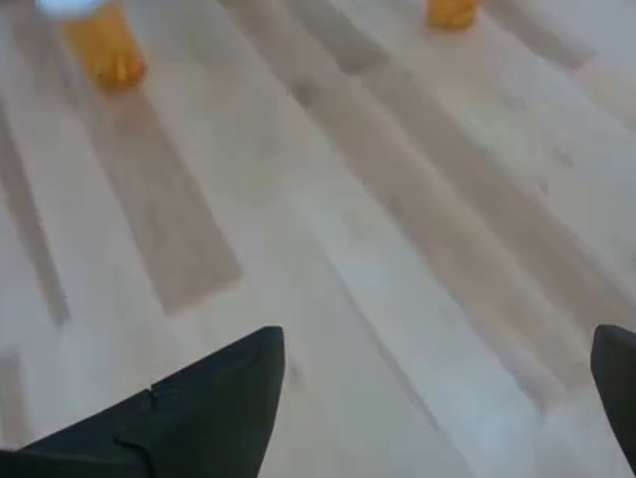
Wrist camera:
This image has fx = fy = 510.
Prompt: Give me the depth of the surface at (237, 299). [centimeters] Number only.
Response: 28.6

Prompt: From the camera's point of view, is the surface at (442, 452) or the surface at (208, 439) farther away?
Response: surface at (442, 452)

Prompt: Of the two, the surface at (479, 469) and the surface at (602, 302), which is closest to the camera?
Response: surface at (479, 469)

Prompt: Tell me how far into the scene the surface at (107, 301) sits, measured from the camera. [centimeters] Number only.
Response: 29.7

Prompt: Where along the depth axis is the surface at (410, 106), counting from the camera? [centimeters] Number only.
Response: 35.2

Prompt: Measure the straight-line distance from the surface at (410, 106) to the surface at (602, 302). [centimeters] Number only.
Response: 18.4

